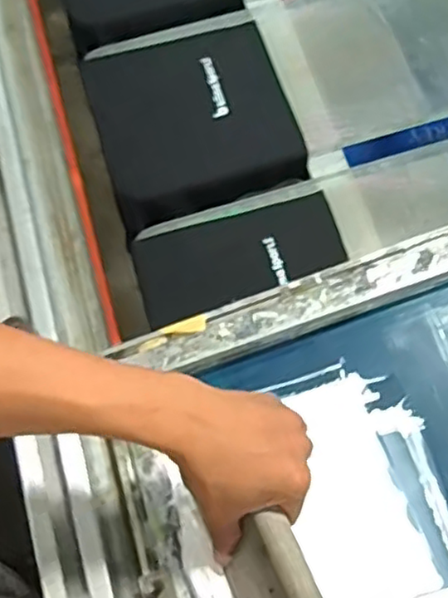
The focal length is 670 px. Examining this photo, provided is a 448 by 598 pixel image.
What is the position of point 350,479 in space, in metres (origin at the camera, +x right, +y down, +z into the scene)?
(0.103, 0.147, 0.520)

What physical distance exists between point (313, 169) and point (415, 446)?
305mm

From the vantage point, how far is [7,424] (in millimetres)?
393

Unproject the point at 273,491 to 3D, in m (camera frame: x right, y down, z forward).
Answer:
(0.033, 0.124, 0.420)

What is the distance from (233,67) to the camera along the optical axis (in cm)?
73.0

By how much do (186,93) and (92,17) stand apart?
0.15 metres

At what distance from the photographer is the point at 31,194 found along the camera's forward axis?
68.8cm

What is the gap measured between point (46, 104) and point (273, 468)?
51.6cm

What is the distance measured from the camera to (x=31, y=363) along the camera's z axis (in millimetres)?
384

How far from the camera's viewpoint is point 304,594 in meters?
0.41

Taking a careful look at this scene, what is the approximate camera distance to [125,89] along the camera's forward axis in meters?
0.72

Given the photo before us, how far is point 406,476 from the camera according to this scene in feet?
1.67

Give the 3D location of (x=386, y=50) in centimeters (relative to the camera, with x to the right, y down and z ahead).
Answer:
(17.5, -26.2, 71.0)

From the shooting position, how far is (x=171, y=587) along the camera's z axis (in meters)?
0.50

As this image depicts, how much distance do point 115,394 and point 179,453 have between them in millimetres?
54

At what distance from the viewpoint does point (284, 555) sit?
42.3 cm
